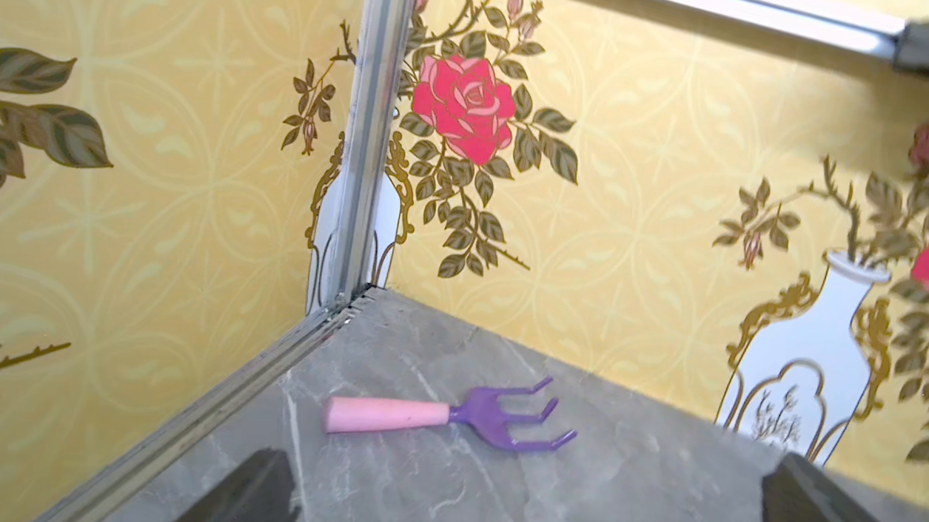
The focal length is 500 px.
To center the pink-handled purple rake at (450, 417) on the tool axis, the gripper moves 0.059 m to the left and 0.273 m down.
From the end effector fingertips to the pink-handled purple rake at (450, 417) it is 0.375 m.
